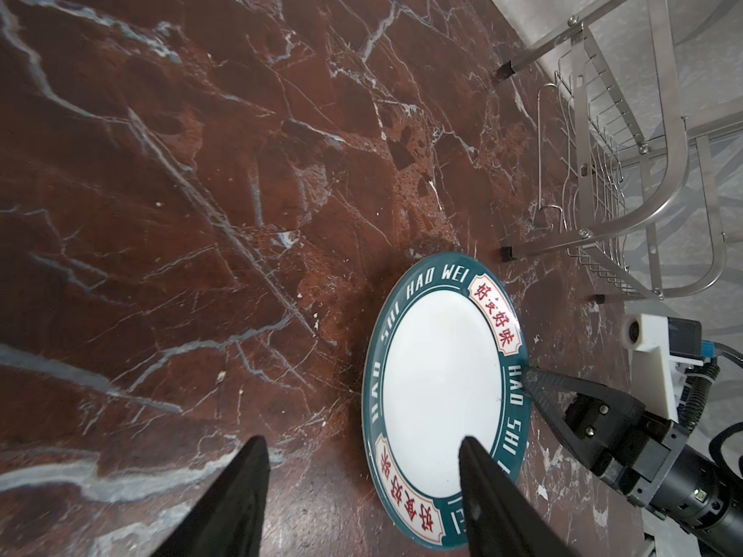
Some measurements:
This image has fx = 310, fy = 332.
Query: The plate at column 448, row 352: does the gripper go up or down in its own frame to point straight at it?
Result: down
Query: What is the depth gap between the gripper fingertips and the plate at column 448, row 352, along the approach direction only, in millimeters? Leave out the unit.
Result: 145
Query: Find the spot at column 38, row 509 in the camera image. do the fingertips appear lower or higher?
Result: higher
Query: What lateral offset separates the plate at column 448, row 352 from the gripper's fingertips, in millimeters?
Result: right 68
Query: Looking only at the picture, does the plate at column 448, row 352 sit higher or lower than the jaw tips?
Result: higher
